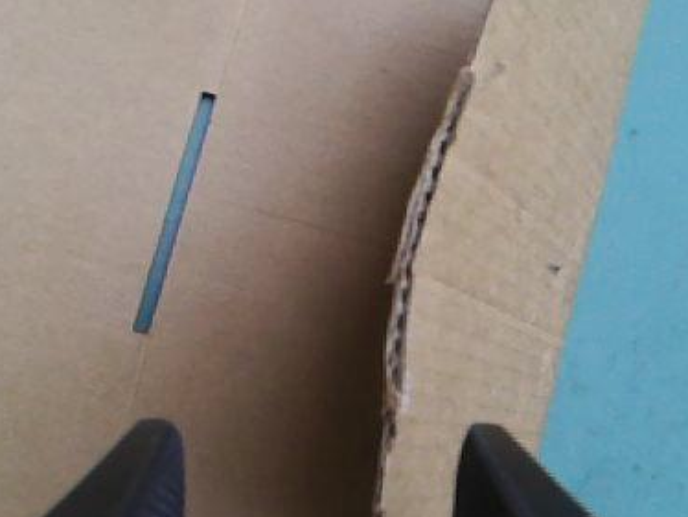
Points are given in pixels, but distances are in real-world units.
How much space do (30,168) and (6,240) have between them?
1.7 cm

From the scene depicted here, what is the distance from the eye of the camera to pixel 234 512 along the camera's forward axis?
0.708 ft

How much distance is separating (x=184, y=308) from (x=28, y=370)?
0.038m

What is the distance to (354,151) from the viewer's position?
0.225 metres

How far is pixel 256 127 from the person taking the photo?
221 millimetres

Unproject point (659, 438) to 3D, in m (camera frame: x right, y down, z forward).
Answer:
(0.082, 0.047, 0.242)

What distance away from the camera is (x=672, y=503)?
0.242m

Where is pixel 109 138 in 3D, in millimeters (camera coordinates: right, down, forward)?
(-55, -28, 213)

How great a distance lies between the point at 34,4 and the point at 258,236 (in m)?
0.075

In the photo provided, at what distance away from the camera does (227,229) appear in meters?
0.218

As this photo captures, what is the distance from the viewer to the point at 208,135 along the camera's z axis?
8.58 inches

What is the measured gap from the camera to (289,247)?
0.726ft

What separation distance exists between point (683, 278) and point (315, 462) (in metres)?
0.109

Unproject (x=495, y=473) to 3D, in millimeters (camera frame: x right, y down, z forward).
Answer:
(17, 24, 104)

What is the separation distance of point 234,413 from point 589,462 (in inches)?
3.65

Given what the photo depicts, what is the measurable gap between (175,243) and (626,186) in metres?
0.118

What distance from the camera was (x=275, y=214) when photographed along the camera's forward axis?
22.1cm

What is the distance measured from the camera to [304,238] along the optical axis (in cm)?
22.2
